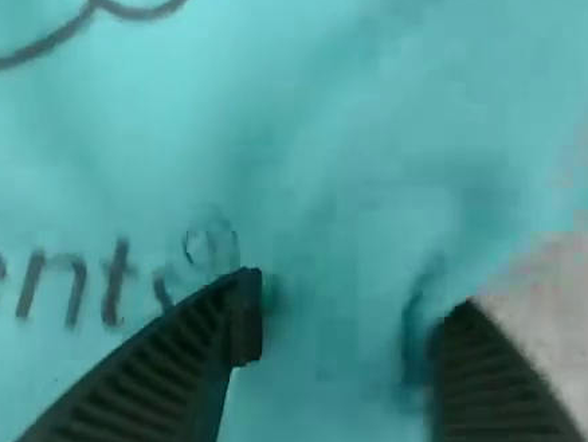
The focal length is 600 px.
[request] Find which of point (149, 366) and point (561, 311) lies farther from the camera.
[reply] That would be point (561, 311).
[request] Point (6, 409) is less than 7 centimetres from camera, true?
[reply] No
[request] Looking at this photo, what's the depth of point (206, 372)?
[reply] It's roughly 10.2 centimetres from the lens.
